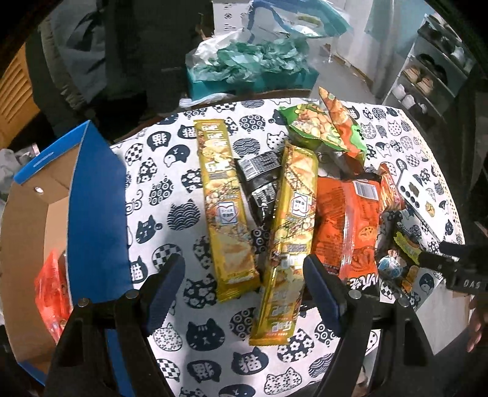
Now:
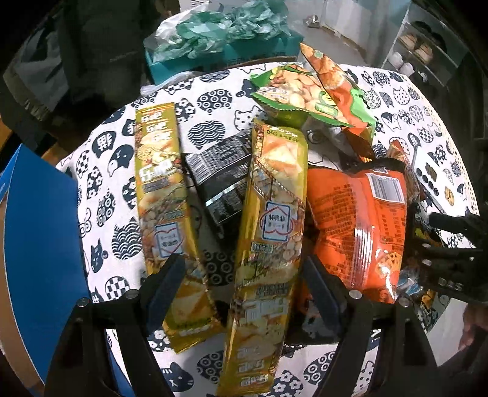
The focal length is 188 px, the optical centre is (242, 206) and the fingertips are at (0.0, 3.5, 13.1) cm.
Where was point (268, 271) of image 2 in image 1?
[294, 234]
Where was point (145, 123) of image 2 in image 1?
[206, 131]
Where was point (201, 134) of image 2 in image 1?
[242, 147]
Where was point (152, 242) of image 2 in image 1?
[215, 213]
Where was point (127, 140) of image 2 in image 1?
[183, 141]
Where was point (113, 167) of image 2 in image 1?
[171, 160]
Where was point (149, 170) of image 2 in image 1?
[213, 165]
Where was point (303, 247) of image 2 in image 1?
[314, 224]
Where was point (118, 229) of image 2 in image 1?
[175, 206]
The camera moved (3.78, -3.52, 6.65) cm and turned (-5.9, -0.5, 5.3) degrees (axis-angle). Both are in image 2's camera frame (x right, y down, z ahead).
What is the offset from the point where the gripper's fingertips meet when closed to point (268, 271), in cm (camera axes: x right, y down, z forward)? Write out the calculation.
In image 1: (294, 234)
Lens distortion: small
Without the rotation = (294, 234) rotated by (5.9, 0.5, -5.3) degrees = (297, 210)
Disparity in y = 210 - 271 = -61 px
Pixels from centre = 210 - 206 = 4 px
Depth = (focal length × move down - pixels from centre × move ahead) / disparity = (188 × (-3.52) - 4 × 6.65) / (-61) = (-661.76 - 26.6) / (-61) = -688.36 / (-61) = 11.3 cm
Right of the camera ≈ 1.6 cm
Down from the camera ≈ 4.1 cm
From the fingertips = (right, down, depth) - fingertips = (1.6, 4.1, 11.3) - (0.0, 3.5, 13.1) = (1.6, 0.6, -1.8) cm
Between the fingers? yes
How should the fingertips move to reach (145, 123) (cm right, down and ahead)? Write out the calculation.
In image 1: (206, 131)
Lens distortion: too large to triangulate
Depth ≈ 15.0 cm
Right of the camera ≈ -9.3 cm
Down from the camera ≈ -7.9 cm
From the fingertips = (right, down, depth) - fingertips = (-9.3, -7.9, 15.0) - (0.0, 3.5, 13.1) = (-9.3, -11.4, 1.9) cm
Between the fingers? no
